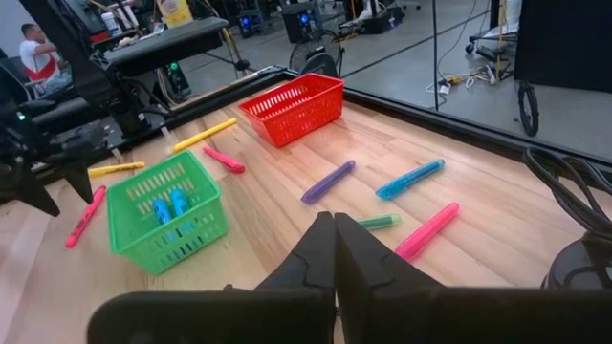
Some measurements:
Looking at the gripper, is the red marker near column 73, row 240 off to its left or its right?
left
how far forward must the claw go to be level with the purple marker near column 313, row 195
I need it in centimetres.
22.9cm
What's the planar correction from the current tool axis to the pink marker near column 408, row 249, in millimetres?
right: 78mm and down: 95mm
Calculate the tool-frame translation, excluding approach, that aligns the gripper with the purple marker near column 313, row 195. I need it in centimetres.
right: 0.1cm and down: 9.2cm
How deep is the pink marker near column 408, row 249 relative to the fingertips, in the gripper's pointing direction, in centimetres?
12.5cm
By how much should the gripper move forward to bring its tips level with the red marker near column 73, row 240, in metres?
0.260m
